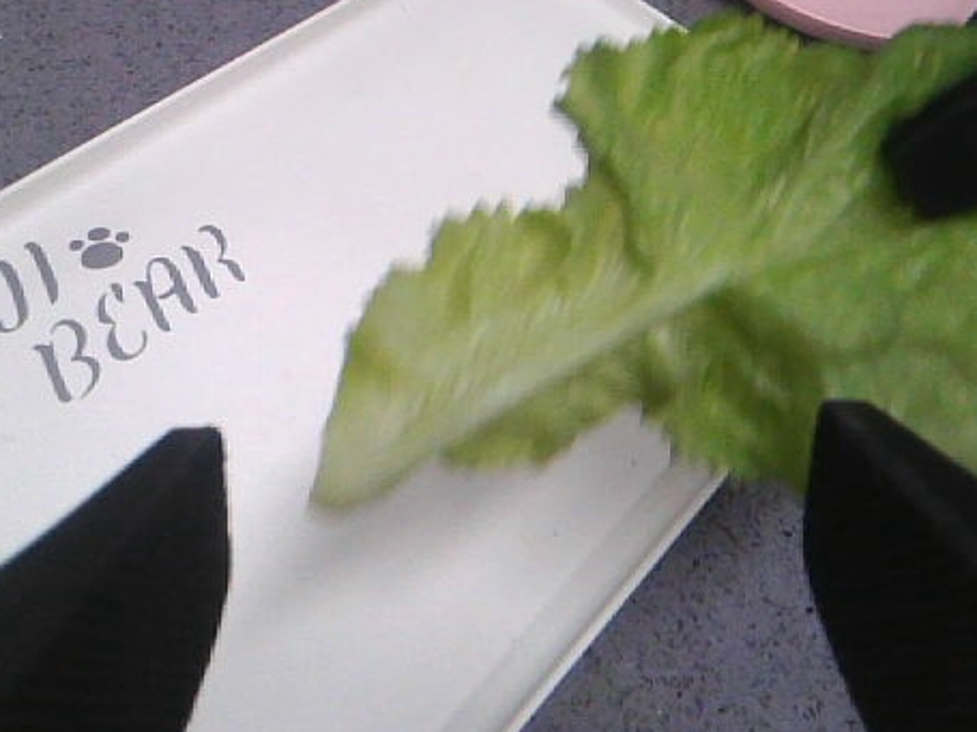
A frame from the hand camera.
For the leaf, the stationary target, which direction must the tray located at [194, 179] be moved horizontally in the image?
right
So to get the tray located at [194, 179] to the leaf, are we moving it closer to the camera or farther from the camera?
closer
